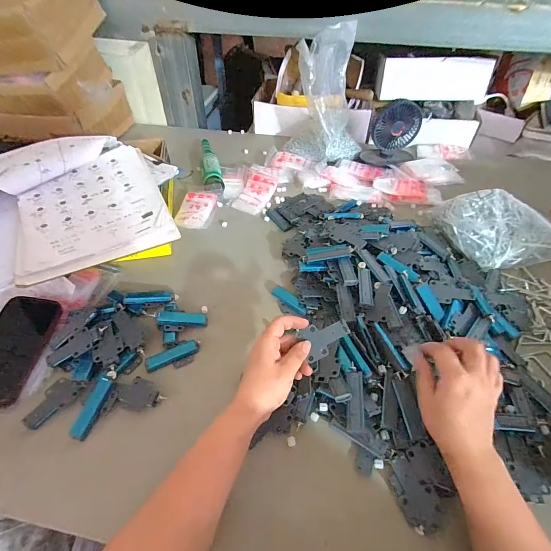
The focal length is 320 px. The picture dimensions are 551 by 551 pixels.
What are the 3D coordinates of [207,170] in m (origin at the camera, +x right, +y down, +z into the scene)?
(-0.163, -0.251, 0.780)

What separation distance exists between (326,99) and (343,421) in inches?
27.89

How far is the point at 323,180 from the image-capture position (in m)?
0.81

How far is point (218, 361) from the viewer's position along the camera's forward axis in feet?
1.62

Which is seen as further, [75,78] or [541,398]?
[75,78]

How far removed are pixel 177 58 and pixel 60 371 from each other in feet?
2.86

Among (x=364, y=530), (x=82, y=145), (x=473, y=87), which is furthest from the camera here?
(x=473, y=87)

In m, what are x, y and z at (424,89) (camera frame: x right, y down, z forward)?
(0.496, -0.618, 1.080)

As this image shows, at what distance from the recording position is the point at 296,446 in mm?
414

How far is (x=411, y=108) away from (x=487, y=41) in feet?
0.76

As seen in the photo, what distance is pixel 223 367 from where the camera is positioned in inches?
19.18

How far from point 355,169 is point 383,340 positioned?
1.750 feet

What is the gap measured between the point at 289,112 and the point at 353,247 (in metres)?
0.58

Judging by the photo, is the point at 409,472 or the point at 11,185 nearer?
the point at 409,472

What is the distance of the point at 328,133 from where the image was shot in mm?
826

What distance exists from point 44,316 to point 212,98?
3.518ft

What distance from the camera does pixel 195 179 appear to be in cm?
84.3

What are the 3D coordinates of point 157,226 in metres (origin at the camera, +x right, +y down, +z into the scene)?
(-0.187, -0.078, 0.515)

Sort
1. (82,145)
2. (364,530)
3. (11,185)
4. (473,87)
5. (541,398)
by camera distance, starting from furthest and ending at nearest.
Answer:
(473,87) > (82,145) > (11,185) > (541,398) > (364,530)

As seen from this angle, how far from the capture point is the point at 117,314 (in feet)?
1.75

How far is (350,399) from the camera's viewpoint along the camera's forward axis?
0.42 metres

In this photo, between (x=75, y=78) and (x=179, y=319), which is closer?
(x=179, y=319)

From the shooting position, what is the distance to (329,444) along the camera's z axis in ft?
1.37
